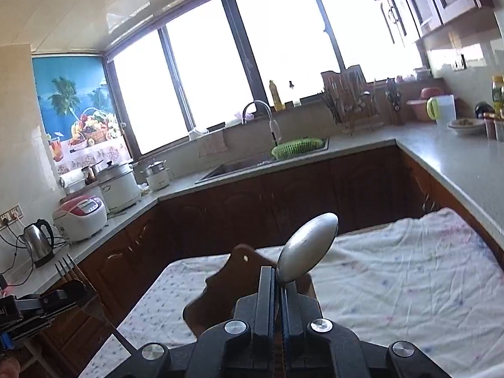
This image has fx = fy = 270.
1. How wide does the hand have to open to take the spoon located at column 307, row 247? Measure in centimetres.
That'd be about 1.6 centimetres.
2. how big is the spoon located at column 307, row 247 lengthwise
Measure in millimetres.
Estimated 37 millimetres.
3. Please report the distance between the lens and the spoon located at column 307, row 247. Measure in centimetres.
It's about 10.6 centimetres away.
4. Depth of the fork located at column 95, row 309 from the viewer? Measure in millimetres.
It's about 174 millimetres away.
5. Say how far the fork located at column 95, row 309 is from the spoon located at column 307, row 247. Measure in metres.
Straight line: 0.190 metres.
